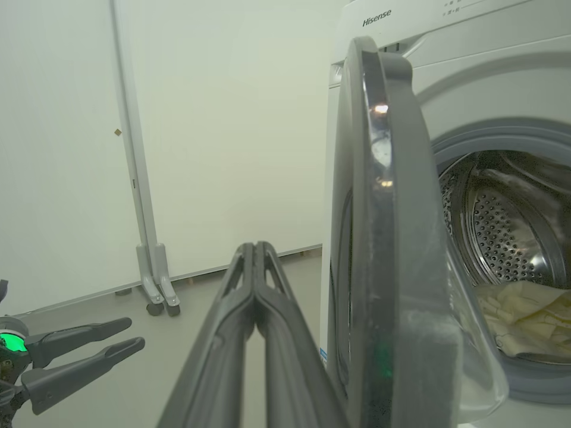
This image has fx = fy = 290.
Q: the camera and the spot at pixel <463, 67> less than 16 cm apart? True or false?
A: False.
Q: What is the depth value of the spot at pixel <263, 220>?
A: 130.2 cm.
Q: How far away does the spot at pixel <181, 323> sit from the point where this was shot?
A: 103.5 cm.
